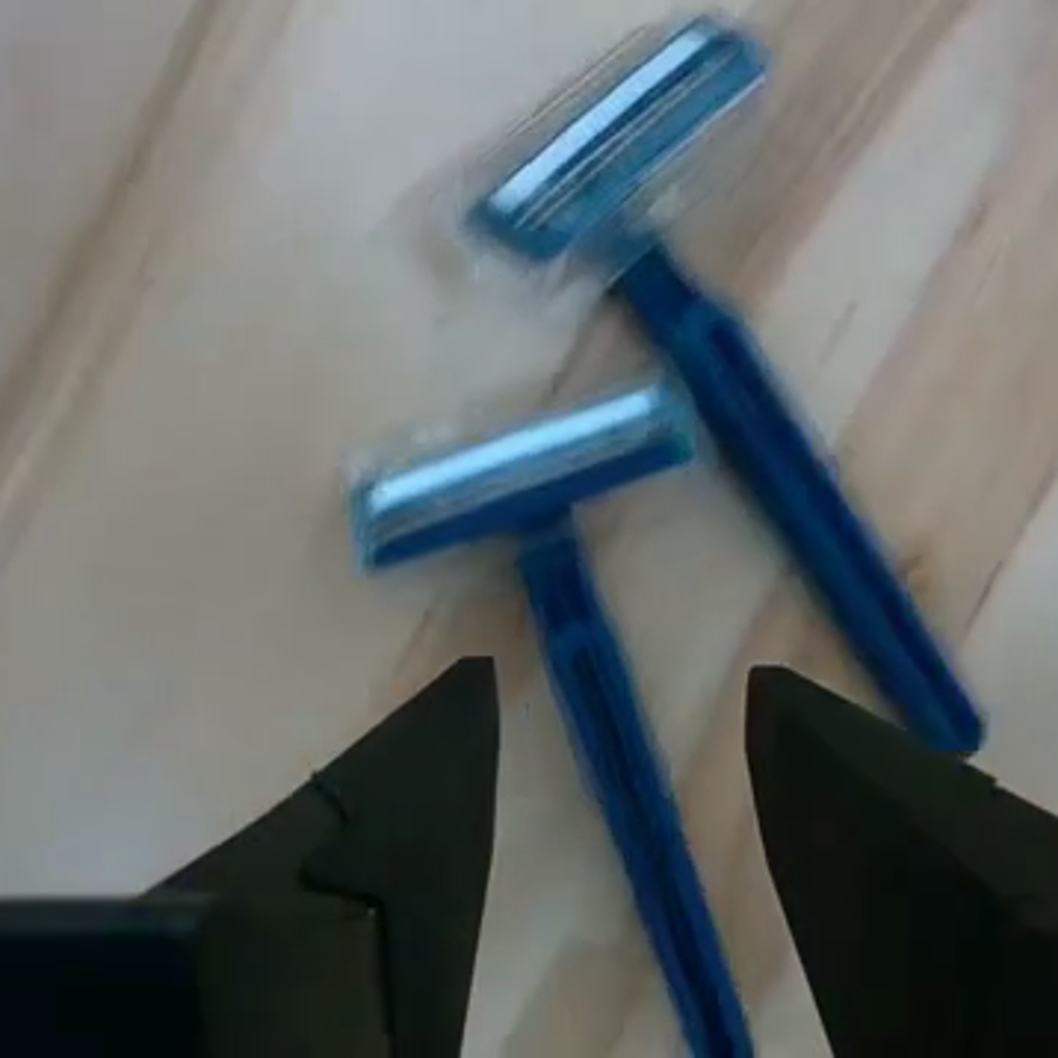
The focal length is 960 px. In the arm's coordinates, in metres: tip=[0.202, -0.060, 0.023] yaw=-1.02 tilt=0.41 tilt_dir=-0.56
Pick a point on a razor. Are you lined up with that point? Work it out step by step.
Razor: pixel (560, 586)
Going straight down, the gripper lands at: (563, 657)
Error right in the image ≈ 0.000 m
Error up in the image ≈ 0.009 m
Image right, in the arm's axes = (cos(yaw), sin(yaw)) = (cos(-1.02), sin(-1.02)) = (0.523, -0.852)
Image up, in the arm's axes = (-sin(yaw), cos(yaw)) = (0.852, 0.523)
Move = error right × image right + error up × image up = 0.000 × (0.523, -0.852) + 0.009 × (0.852, 0.523) = (0.008, 0.005) m
Goal = tip + move = (0.202, -0.060) + (0.008, 0.005) = (0.210, -0.055) m
Distance to move = √(0.008² + 0.005²) = 0.009 m
Lined up (within 0.02 m)? 0.009 < 0.02, so yes
